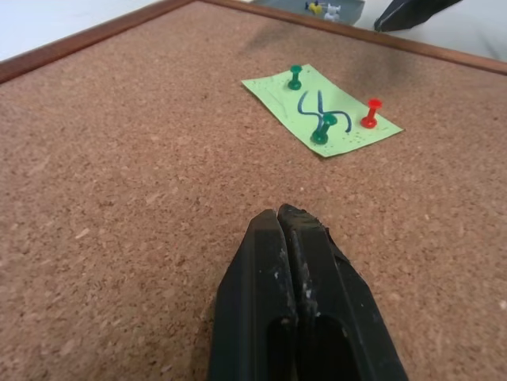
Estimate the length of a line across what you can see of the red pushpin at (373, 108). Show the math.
Actual size ≈ 1.5 cm
Edges: (366, 127), (378, 99)
Apparent size = sqrt((378 - 366)^2 + (127 - 99)^2) = 30 px
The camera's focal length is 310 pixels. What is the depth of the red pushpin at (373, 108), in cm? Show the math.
Distance = focal length * actual size / apparent size = 310 * 1.5 / 30 = 15.5 cm
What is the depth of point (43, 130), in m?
0.136
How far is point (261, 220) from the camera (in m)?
0.090
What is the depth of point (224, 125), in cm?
14.7
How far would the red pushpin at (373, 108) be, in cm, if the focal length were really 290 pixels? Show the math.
Distance = focal length * actual size / apparent size = 290 * 1.5 / 30 = 14.5 cm
